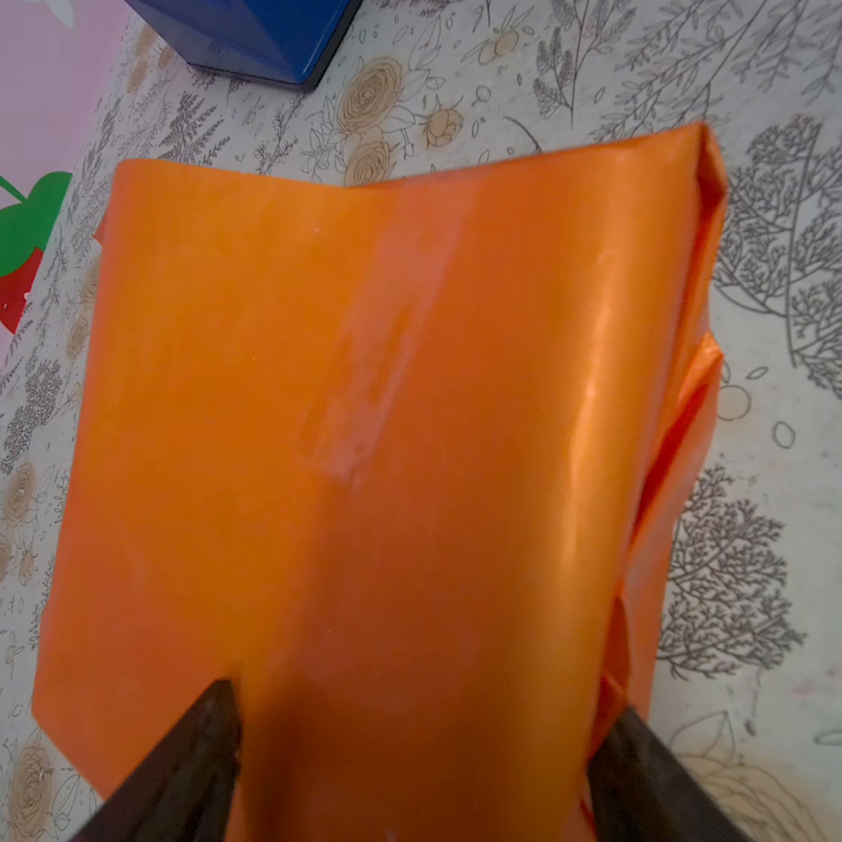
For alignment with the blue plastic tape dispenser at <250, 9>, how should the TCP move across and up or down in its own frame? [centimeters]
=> It's 7.3 cm to the left and 14.1 cm up in the gripper's frame.
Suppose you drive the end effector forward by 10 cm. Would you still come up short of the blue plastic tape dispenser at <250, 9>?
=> yes
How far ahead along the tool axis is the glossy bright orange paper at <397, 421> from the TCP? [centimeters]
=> 1.9 cm from the fingertips.
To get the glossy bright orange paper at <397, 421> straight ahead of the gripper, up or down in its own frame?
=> To aim directly at the glossy bright orange paper at <397, 421>, the end effector must shift, in its own frame, up.
